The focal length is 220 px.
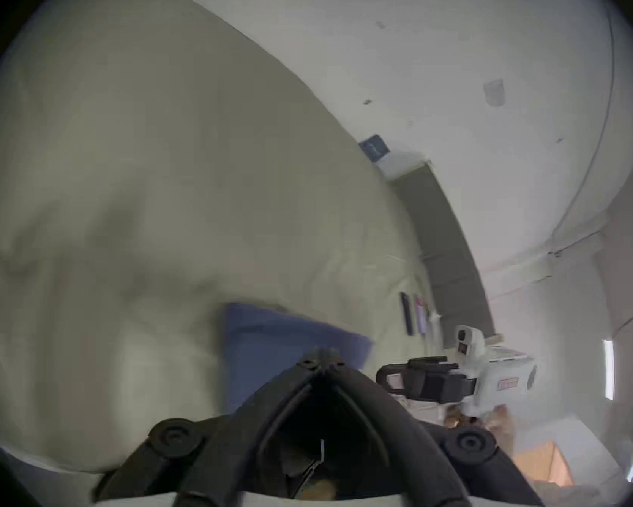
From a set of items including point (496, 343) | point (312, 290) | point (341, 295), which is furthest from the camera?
point (496, 343)

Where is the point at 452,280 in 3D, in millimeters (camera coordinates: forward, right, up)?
(950, 695, -133)

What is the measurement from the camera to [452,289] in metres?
0.937

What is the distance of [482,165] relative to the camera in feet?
4.302

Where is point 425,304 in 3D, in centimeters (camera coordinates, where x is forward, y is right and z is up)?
(87.6, 49.1, -23.2)

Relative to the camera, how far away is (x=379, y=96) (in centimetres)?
91.5

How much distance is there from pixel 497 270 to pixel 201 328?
4373 mm

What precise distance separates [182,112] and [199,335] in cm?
28.7

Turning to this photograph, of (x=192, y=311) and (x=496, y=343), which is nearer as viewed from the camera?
(x=192, y=311)

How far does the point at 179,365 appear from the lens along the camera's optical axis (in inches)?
5.67

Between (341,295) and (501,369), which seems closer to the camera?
(501,369)

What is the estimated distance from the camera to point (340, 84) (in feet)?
2.797

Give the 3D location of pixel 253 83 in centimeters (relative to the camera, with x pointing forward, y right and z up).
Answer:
(40.6, -15.9, 41.3)

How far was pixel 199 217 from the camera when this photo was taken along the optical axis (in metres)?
0.213

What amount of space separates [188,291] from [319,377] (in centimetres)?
15.7

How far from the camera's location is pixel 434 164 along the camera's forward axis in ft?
4.440

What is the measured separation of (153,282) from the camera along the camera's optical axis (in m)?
0.153

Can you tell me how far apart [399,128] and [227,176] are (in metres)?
1.230

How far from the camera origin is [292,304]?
0.282 metres

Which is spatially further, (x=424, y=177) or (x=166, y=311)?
(x=424, y=177)

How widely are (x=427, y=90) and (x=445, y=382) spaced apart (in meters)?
1.319

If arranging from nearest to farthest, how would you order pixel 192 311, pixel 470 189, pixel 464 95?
pixel 192 311 < pixel 464 95 < pixel 470 189

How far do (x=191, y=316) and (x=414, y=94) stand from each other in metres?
1.336
